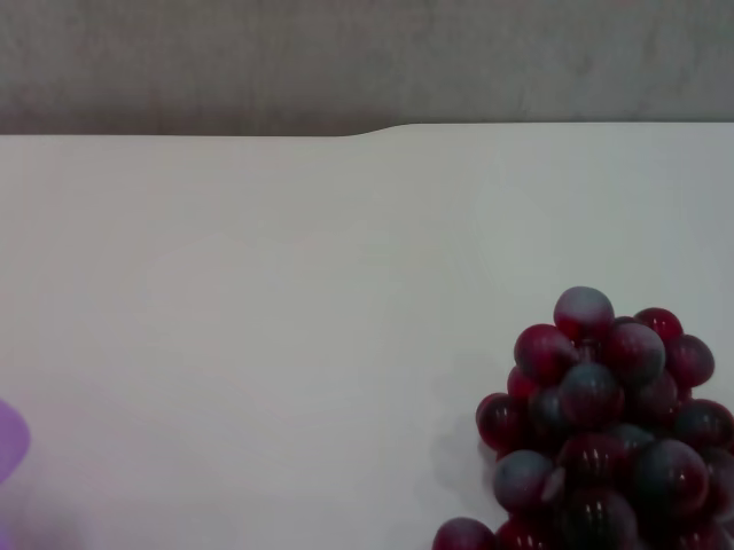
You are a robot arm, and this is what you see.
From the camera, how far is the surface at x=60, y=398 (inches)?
11.9 inches or so.

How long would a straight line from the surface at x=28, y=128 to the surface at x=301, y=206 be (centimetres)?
Best guess: 29.2 centimetres.

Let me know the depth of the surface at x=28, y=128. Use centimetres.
About 58.1 centimetres.

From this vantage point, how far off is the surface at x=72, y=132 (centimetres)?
I'd estimate 57.8 centimetres.

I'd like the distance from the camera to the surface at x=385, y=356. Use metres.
The camera is 0.319 metres from the surface at x=385, y=356.

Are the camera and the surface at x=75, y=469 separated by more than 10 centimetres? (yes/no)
Yes.

